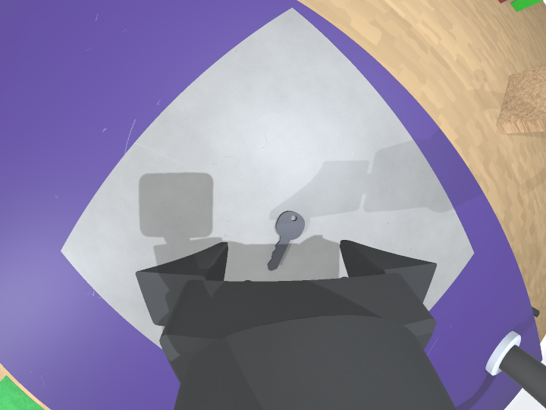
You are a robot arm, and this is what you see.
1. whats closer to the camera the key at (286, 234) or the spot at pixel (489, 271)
The key at (286, 234) sits closer.
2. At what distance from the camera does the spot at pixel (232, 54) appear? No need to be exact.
The spot at pixel (232, 54) sits about 15 cm away.
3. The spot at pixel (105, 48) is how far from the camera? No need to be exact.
Roughly 13 cm from the viewpoint.
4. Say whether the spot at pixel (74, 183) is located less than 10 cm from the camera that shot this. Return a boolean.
false
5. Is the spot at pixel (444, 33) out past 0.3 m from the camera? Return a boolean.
true
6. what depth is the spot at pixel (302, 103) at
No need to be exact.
Close to 16 cm.
